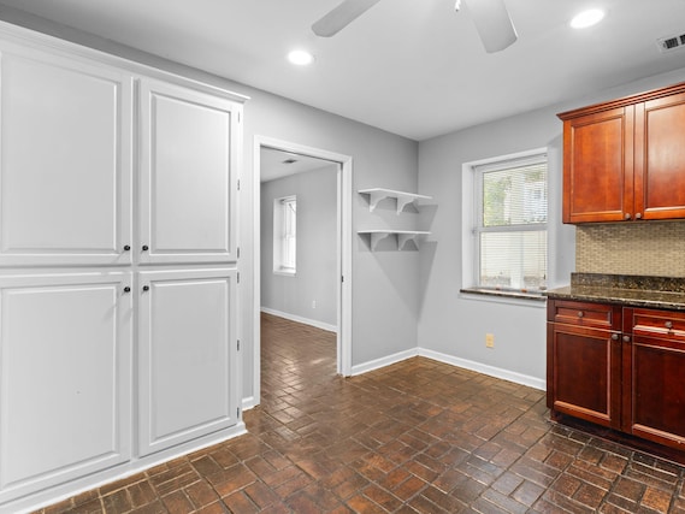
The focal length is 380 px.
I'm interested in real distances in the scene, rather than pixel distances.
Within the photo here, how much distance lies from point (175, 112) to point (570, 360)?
118 inches

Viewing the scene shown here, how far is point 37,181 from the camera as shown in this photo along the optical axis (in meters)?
1.83

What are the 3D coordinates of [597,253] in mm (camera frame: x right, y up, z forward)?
(2058, 30, 2991)

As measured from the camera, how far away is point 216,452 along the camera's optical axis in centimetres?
233

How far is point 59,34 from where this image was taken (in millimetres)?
2185

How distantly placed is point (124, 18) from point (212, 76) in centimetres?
72

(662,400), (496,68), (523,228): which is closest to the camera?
(662,400)

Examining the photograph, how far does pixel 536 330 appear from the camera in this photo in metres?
3.37

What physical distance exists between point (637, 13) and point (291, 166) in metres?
4.56

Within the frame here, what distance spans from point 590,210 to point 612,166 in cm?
32

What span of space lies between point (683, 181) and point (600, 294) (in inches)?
34.0

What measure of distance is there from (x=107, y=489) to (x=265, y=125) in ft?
8.40

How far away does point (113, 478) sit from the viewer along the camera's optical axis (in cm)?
205

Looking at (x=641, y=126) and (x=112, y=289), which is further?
(x=641, y=126)

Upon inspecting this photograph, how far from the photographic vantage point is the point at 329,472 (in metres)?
2.12

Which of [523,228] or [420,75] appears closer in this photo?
[420,75]

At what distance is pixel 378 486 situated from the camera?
1991 millimetres

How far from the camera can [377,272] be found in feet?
12.9

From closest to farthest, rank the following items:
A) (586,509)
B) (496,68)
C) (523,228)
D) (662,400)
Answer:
(586,509)
(662,400)
(496,68)
(523,228)

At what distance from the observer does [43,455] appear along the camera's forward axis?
186cm

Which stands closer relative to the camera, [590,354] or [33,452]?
[33,452]

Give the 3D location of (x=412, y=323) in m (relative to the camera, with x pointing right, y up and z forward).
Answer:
(0.80, -0.76, 4.30)

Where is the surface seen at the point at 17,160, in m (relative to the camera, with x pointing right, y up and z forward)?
(-1.50, 0.44, 1.78)
